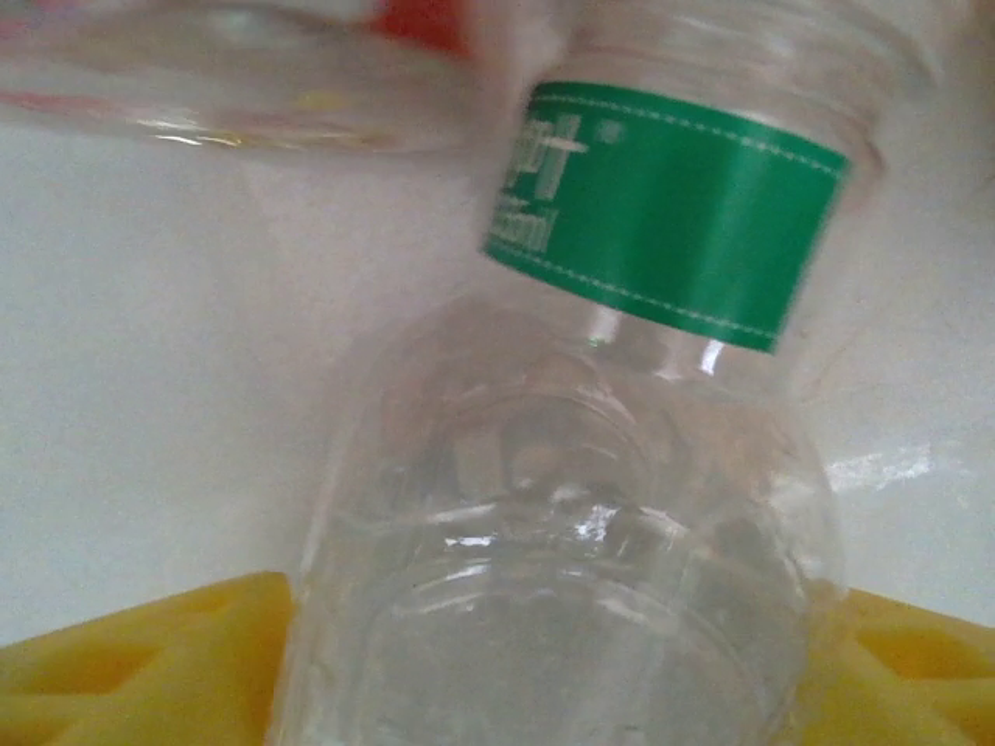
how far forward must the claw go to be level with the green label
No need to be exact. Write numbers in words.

eight millimetres

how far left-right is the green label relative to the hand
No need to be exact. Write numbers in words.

right by twenty-one millimetres

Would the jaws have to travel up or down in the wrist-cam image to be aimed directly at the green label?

up

